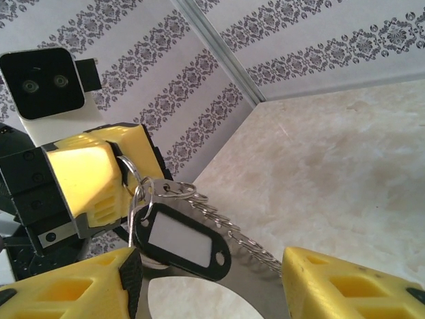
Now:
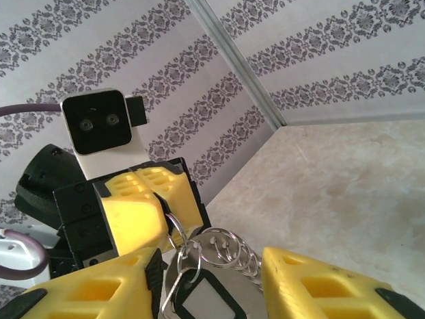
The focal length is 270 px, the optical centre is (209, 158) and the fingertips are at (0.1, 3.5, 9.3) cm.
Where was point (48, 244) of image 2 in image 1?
[5, 232]
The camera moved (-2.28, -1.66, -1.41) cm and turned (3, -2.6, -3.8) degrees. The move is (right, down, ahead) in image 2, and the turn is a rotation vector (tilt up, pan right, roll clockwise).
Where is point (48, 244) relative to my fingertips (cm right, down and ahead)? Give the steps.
In image 1: (5, 232)
Lens distortion: small
Without the rotation = (5, 232) rotated by (-3, 2.6, 3.8) degrees = (16, 232)
Shift in x = 16 - 48 = -32 px
Pixels from centre = 16 - 209 = -193 px
Depth = (focal length × move right - pixels from centre × move ahead) / shift = (270 × (-2.28) - (-193) × (-1.41)) / (-32) = (-615.6 - 272.13) / (-32) = -887.73 / (-32) = 27.7 cm
Right of the camera ≈ -16.8 cm
Down from the camera ≈ 8.9 cm
From the fingertips = (right, down, depth) - fingertips = (-16.8, 8.9, 27.7) - (0.1, 3.5, 9.3) = (-16.9, 5.4, 18.4) cm
Between the fingers? no
